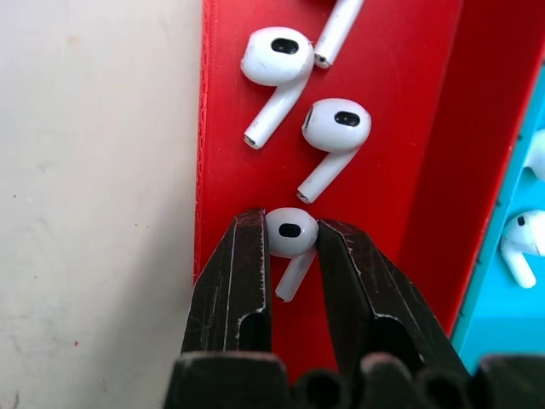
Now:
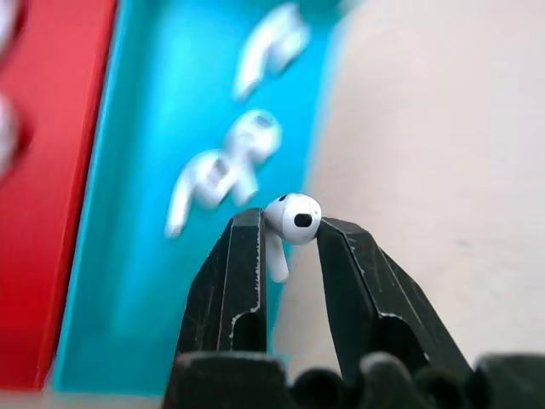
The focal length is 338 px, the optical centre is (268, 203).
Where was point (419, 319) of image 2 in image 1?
on the gripper
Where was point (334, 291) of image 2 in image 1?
on the gripper
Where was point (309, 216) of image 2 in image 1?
moved
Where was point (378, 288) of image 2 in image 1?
on the gripper
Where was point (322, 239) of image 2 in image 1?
on the gripper
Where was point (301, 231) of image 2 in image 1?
moved
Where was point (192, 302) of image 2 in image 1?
on the gripper
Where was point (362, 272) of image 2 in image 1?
on the gripper
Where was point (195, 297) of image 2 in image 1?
on the gripper
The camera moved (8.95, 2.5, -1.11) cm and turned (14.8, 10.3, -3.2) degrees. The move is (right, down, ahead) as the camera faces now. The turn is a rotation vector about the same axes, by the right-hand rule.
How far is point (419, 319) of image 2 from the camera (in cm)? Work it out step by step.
Match in image 1: it moves with the camera, so can't triangulate
Estimated depth ≈ 6.2 cm
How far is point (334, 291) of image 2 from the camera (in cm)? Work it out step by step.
Match in image 1: it moves with the camera, so can't triangulate
Estimated depth ≈ 8.1 cm
